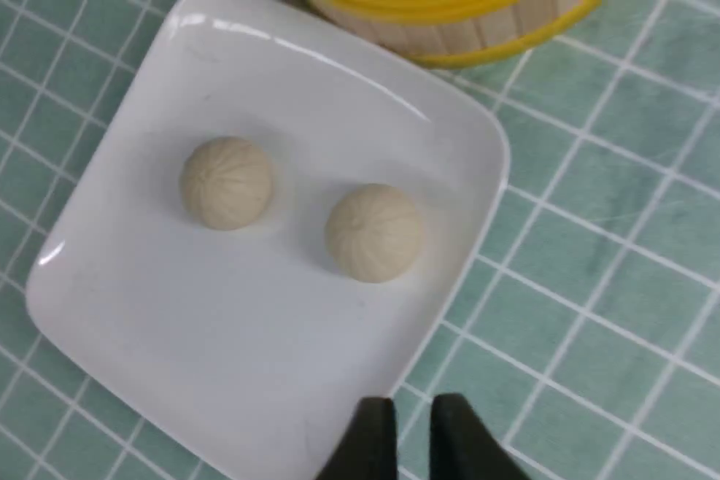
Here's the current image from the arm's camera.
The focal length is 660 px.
> How much is the width of the pale cream ribbed bun near column 373, row 232?
a: 5.1 inches b: 2.1 inches c: 3.3 inches d: 1.4 inches
b
> What's the depth of the pale cream ribbed bun near column 373, row 232 in this frame?
a: 20.4 inches b: 30.5 inches c: 45.6 inches d: 13.6 inches
d
